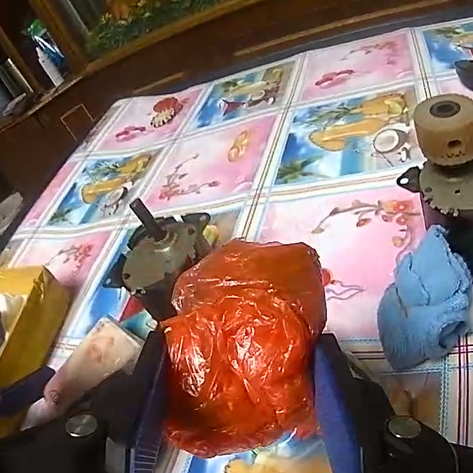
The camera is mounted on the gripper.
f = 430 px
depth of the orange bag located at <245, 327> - 0.111m
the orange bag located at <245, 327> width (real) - 0.038m
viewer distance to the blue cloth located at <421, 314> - 0.177m
